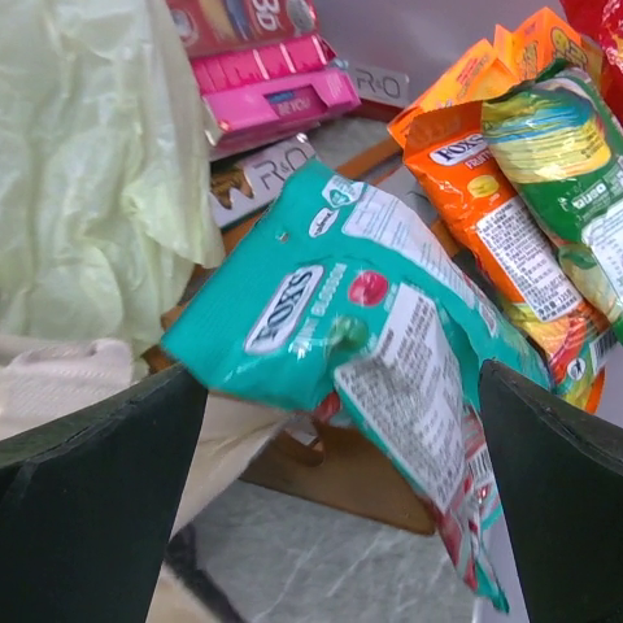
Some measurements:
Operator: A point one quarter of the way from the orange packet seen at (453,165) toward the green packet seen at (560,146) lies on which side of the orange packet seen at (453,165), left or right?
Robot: right
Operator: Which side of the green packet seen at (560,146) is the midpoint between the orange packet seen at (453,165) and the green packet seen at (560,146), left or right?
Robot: left
